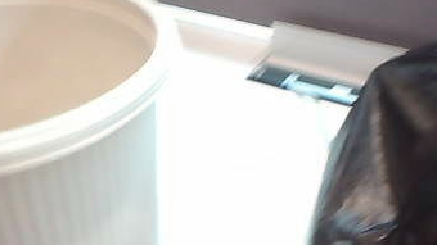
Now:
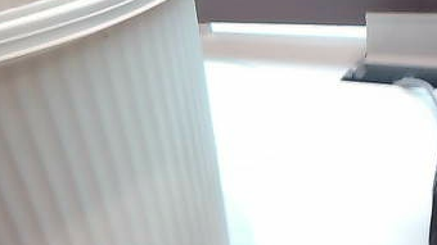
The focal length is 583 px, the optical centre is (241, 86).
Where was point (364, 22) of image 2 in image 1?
[271, 25]
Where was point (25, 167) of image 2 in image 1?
[41, 215]
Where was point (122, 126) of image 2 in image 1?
[109, 183]
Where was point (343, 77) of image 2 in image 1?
[249, 76]
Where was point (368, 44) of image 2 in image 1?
[272, 47]
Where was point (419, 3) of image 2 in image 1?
[319, 20]
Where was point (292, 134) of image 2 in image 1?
[203, 130]
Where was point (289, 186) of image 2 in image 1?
[199, 181]
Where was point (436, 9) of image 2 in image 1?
[331, 27]
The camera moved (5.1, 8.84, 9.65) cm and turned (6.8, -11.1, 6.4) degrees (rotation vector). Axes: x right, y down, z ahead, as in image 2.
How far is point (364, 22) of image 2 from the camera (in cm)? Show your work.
Match in image 1: (271, 25)
Lens distortion: small
Corrected for the turn = (271, 25) rotated by (-6.8, 11.1, -6.4) degrees = (383, 84)
Parallax in y = 84 - 22 = 62 px
Pixels from centre = 84 - 86 = -2 px
Depth = (focal length * move down - pixels from centre * move ahead) / parallax = (583 * 8.84 - (-2) * 9.65) / 62 = (5153.72 - (-19.3)) / 62 = 5173.02 / 62 = 83.4 cm
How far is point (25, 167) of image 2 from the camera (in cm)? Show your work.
Match in image 1: (41, 215)
Lens distortion: small
Corrected for the turn = (41, 215) rotated by (-6.8, 11.1, -6.4) degrees = (175, 298)
Parallax in x = 175 - 25 = 150 px
Pixels from centre = 175 - 241 = -66 px
Depth = (focal length * move right - pixels from centre * move ahead) / parallax = (583 * 5.1 - (-66) * 9.65) / 150 = (2973.3 - (-636.9)) / 150 = 3610.2 / 150 = 24.1 cm
